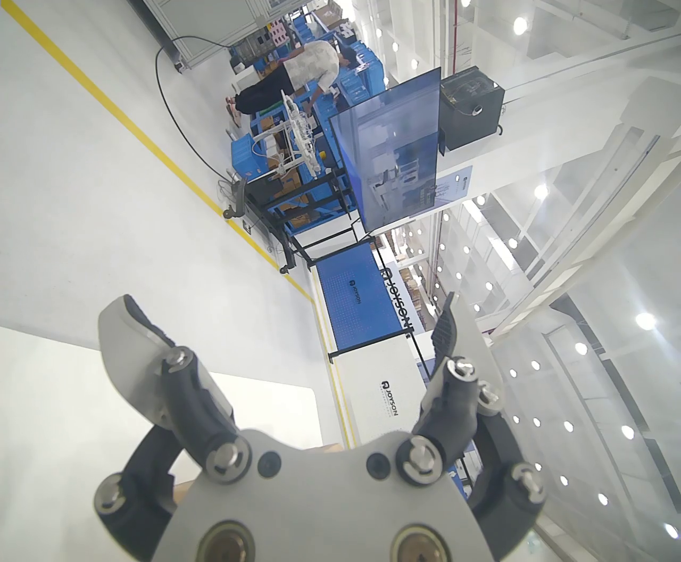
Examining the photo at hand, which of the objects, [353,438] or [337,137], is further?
[353,438]

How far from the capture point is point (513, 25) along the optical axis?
2.994m

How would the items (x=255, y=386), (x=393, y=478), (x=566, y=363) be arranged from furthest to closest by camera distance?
(x=566, y=363) > (x=255, y=386) > (x=393, y=478)

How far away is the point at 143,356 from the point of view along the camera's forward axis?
77 millimetres

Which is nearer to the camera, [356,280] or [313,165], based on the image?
[313,165]

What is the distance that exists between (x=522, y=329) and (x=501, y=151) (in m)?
4.214

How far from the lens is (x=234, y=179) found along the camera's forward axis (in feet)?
8.183

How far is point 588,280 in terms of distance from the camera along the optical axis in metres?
3.957

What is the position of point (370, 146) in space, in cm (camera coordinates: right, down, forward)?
(35.5, -109.7, 198.9)

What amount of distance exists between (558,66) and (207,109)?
4.126m

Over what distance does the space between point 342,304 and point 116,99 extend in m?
3.045

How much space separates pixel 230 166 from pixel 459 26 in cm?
404.1

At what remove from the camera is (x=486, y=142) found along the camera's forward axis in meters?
3.119

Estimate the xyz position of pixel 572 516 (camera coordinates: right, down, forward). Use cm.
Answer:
(499.7, 466.2, 443.9)

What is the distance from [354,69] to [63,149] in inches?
149.12

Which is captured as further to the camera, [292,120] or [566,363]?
[566,363]

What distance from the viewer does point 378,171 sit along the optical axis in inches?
87.64

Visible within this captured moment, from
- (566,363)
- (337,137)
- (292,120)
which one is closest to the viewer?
(337,137)

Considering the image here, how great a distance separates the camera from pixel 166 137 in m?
1.614

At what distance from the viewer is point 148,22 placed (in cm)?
177.0

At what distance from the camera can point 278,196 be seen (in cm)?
253.0

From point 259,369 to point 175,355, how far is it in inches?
70.95

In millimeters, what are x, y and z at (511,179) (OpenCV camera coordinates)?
(2630, -1511, 3492)
